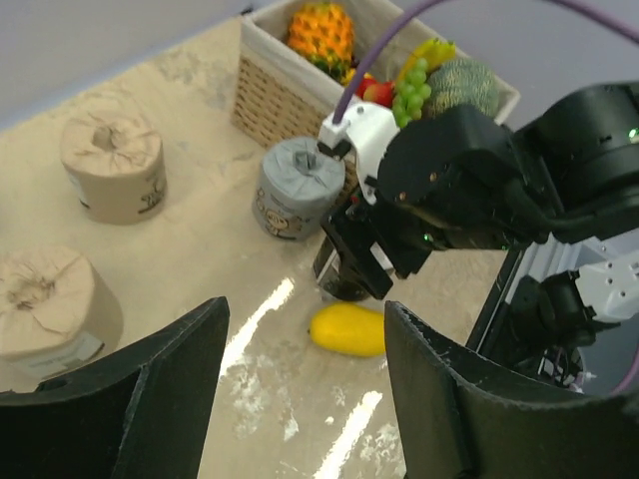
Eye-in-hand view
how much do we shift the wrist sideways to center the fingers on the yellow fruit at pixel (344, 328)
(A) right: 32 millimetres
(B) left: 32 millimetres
A
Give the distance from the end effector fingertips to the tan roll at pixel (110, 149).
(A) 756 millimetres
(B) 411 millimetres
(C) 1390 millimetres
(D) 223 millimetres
B
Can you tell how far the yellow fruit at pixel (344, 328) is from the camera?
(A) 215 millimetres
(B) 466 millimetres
B
